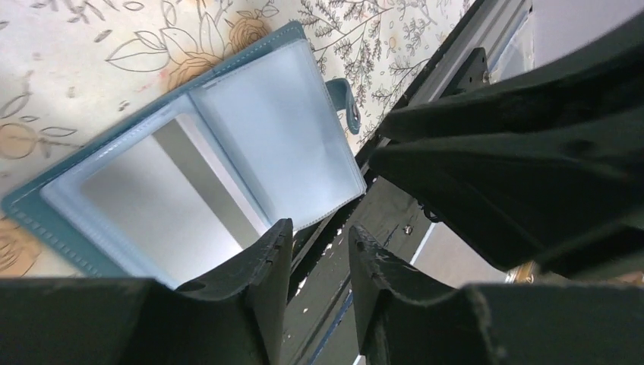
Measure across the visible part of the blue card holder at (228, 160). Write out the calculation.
Physical size ≈ 15.7 cm
Edges: (68, 259), (351, 94)
Size in pixels = sqrt((351 - 68)^2 + (259 - 94)^2) = 328 px
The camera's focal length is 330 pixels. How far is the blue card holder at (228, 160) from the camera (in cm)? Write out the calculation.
Depth = focal length * physical size / size in pixels = 330 * 15.7 / 328 = 15.8 cm
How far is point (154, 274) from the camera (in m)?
0.152
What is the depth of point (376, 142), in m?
0.278
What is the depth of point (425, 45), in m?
0.308
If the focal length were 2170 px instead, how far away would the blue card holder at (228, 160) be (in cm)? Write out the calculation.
Depth = focal length * physical size / size in pixels = 2170 * 15.7 / 328 = 103.9 cm
